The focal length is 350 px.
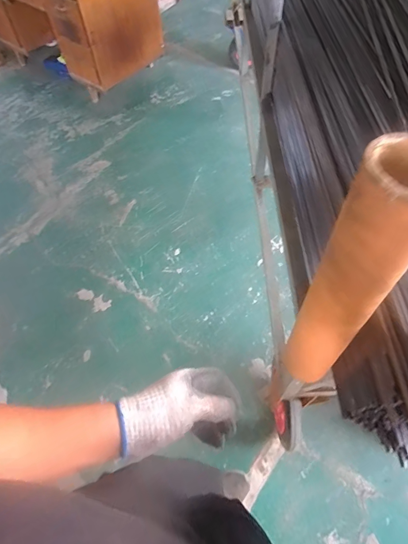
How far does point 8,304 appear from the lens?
1730 millimetres

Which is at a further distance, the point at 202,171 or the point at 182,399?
the point at 202,171

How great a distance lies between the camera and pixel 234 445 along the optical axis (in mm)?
1391

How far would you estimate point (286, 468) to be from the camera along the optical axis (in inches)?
52.96

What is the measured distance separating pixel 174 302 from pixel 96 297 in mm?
360

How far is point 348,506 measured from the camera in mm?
1286

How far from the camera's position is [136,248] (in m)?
1.805

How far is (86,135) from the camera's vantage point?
86.53 inches

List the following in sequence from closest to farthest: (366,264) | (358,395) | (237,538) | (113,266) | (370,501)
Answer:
1. (366,264)
2. (237,538)
3. (358,395)
4. (370,501)
5. (113,266)

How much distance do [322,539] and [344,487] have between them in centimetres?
16.6

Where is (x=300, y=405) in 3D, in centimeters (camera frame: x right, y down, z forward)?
(31.5, 41.5, 118.9)

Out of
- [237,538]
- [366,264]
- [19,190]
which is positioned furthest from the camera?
[19,190]

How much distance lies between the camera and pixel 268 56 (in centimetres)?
104.3

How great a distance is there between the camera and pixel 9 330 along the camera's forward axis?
65.27 inches

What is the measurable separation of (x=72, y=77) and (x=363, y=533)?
2.789 meters

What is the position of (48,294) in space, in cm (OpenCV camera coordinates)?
(-71.8, 8.3, 173.2)

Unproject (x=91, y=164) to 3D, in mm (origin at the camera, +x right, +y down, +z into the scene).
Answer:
(-662, -655, 2079)

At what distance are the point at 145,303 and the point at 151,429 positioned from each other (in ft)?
4.120

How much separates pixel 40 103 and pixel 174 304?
5.749ft

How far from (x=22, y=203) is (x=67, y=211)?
0.875 ft

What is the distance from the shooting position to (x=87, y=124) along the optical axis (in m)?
2.372

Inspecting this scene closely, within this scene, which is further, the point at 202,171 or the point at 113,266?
the point at 202,171
